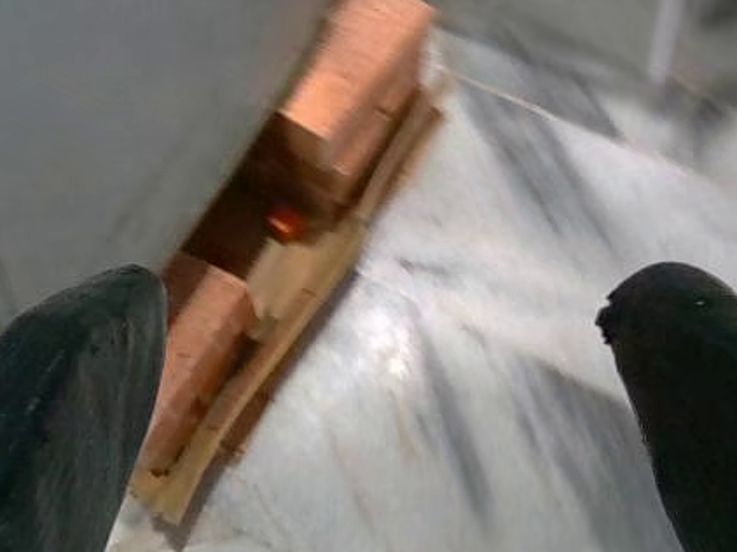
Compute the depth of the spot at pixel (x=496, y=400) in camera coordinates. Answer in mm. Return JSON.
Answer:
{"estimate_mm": 763}
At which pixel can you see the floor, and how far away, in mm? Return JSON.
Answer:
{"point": [505, 435], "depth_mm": 750}
